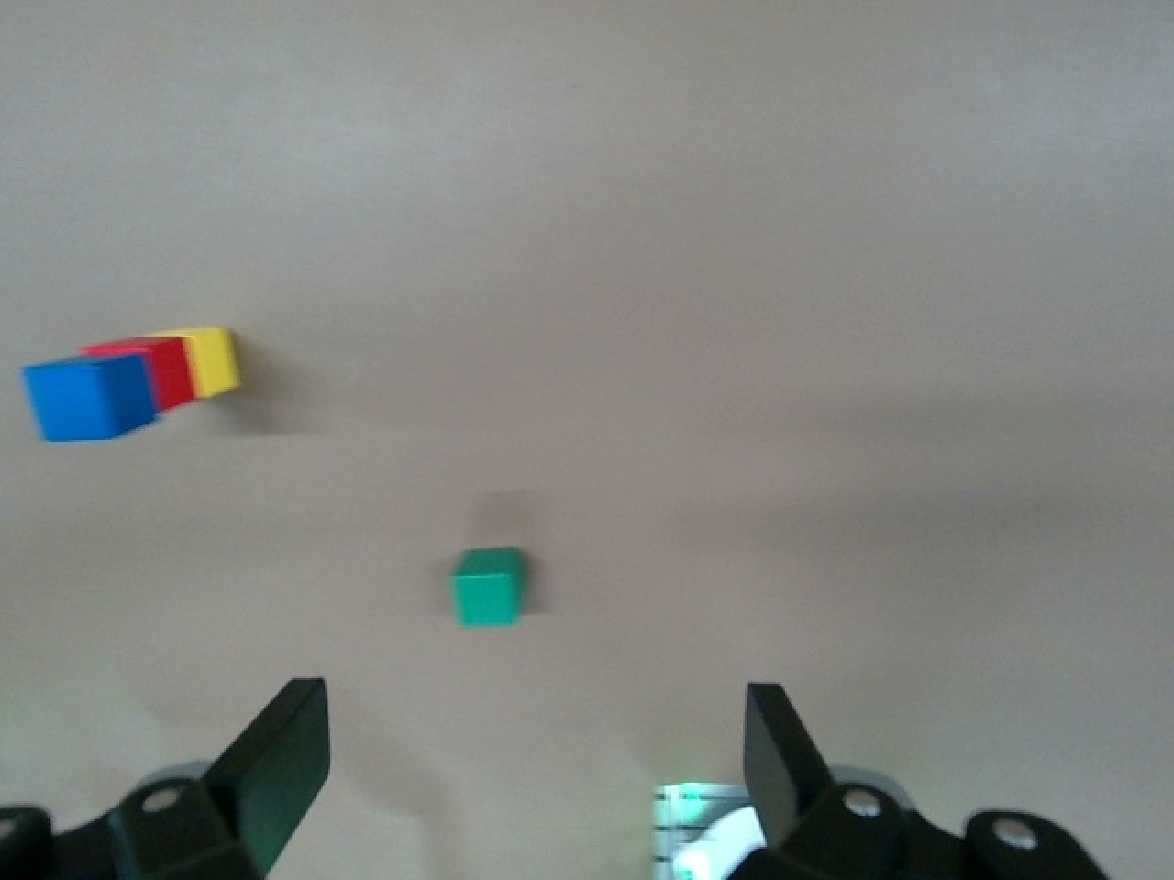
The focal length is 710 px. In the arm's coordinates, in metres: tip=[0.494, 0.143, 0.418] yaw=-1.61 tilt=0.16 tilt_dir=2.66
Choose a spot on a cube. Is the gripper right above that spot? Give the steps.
Cube: pixel (490, 572)
Going straight down, the gripper lands at: (609, 379)
Offset right in the image ≈ -0.097 m
Offset up in the image ≈ -0.154 m
Image right, in the arm's axes = (cos(yaw), sin(yaw)) = (cos(-1.61), sin(-1.61)) = (-0.039, -0.999)
Image up, in the arm's axes = (-sin(yaw), cos(yaw)) = (0.999, -0.039)
Move = offset right · image right + offset up · image up = -0.097 · (-0.039, -0.999) + (-0.154) · (0.999, -0.039) = (-0.150, 0.103) m
Goal = tip + move = (0.494, 0.143) + (-0.150, 0.103) = (0.344, 0.246) m
Distance to move = √((-0.150)² + 0.103²) = 0.182 m
Lined up (within 0.02 m)? 0.182 ≥ 0.02, so no
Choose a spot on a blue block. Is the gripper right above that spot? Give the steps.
Blue block: pixel (83, 398)
Going straight down, the gripper lands at: (609, 379)
Offset right in the image ≈ -0.331 m
Offset up in the image ≈ 0.014 m (as if seen from straight overhead; perspective puts the point's pixel below the landing spot)
Image right, in the arm's axes = (cos(yaw), sin(yaw)) = (cos(-1.61), sin(-1.61)) = (-0.039, -0.999)
Image up, in the arm's axes = (-sin(yaw), cos(yaw)) = (0.999, -0.039)
Move = offset right · image right + offset up · image up = -0.331 · (-0.039, -0.999) + 0.014 · (0.999, -0.039) = (0.027, 0.330) m
Goal = tip + move = (0.494, 0.143) + (0.027, 0.330) = (0.521, 0.473) m
Distance to move = √(0.027² + 0.330²) = 0.331 m
Lined up (within 0.02 m)? 0.331 ≥ 0.02, so no
